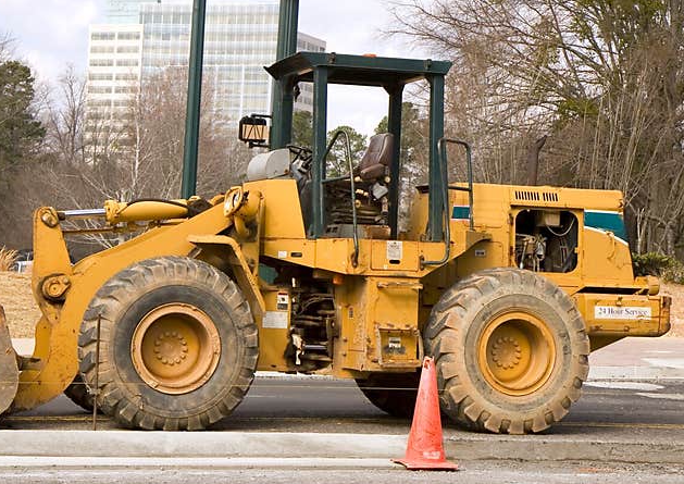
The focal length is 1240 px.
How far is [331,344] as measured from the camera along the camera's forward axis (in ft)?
35.3

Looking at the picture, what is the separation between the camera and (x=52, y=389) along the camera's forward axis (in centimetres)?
991

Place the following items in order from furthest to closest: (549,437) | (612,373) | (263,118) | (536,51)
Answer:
1. (536,51)
2. (612,373)
3. (263,118)
4. (549,437)

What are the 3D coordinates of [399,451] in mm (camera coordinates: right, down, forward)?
(438, 1597, 9476)

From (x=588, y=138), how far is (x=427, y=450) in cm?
2514

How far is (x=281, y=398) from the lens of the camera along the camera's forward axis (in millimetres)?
13942

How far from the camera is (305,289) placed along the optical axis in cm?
1086

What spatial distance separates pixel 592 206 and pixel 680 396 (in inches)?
217

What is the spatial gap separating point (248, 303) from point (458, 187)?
7.10 feet

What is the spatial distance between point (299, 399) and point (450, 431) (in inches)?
137

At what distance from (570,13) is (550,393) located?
25347 millimetres

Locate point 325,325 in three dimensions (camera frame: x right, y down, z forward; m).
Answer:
(-0.14, 0.73, 10.79)

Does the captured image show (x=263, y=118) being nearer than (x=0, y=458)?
No

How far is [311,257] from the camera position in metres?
10.5

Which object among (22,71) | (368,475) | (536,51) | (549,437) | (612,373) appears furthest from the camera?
(22,71)

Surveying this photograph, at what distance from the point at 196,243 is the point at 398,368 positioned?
1.99 meters

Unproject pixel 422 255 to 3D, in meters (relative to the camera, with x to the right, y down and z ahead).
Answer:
(0.69, 0.11, 10.65)

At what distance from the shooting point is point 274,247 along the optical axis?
34.8 feet

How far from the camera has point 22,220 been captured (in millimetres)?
50153

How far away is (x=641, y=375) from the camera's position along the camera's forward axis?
63.1 ft

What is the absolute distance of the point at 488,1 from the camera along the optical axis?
3363 centimetres

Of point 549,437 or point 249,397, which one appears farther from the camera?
point 249,397

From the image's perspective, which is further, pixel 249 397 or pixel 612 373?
pixel 612 373
